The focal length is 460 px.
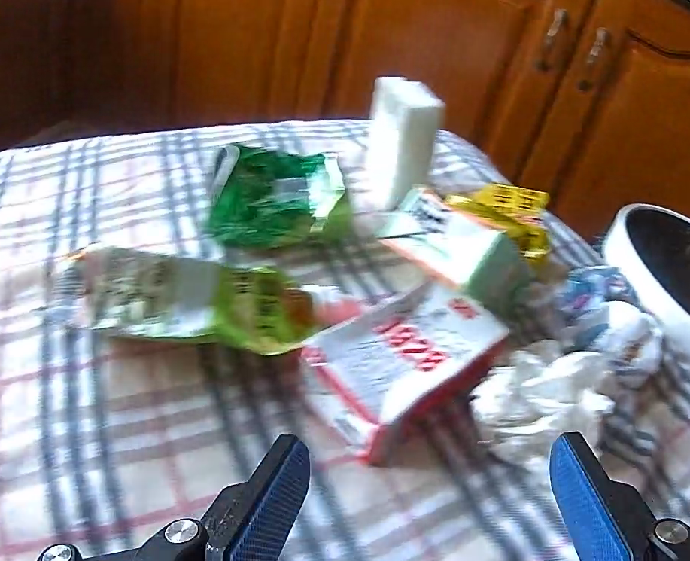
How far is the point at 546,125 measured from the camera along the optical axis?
67.7cm

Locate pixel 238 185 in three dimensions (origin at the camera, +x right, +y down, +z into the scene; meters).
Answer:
(-0.058, -0.051, 0.243)

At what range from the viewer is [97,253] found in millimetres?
180

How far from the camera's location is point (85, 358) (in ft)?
0.615

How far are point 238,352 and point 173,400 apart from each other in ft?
0.128

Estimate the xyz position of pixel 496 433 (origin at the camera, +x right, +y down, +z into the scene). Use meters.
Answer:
(0.060, 0.061, 0.172)

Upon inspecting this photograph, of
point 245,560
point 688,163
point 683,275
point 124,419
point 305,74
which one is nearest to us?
point 245,560

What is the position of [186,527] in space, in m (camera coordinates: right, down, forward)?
(-0.032, 0.045, 0.076)

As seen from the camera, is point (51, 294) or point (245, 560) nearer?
point (245, 560)

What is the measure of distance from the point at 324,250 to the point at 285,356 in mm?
81

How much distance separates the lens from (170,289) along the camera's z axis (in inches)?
7.22

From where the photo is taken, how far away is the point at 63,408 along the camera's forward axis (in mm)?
166

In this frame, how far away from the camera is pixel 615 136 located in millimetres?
625

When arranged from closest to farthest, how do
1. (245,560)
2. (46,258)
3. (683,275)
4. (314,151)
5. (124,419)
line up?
(245,560), (124,419), (46,258), (314,151), (683,275)

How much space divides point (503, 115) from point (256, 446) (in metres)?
0.695

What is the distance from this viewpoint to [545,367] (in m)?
0.171

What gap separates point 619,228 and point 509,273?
0.570ft

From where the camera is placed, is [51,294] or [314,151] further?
[314,151]

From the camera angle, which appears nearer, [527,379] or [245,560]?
[245,560]

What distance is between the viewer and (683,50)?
0.494m

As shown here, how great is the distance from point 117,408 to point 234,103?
0.916 metres

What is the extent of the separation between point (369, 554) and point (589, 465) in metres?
0.094

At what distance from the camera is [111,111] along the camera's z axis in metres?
1.170
